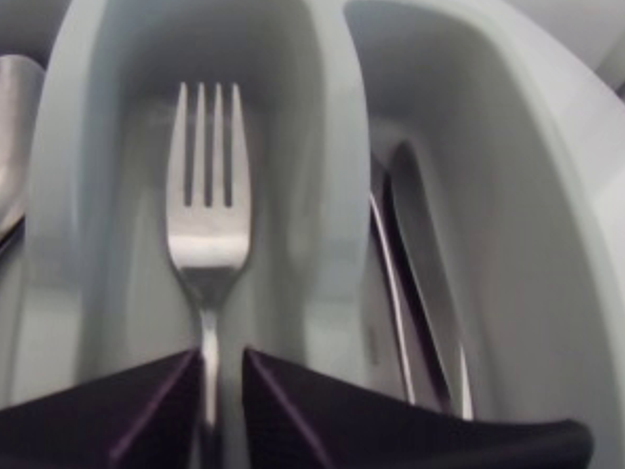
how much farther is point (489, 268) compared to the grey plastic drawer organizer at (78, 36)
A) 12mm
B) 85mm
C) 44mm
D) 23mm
C
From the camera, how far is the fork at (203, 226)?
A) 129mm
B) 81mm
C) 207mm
A
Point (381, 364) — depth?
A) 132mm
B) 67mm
A
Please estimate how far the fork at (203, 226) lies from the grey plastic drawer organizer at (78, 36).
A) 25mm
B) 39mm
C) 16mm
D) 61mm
D
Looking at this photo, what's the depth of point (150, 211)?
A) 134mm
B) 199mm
A
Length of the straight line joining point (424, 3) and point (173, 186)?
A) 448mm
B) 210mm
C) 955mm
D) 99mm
D
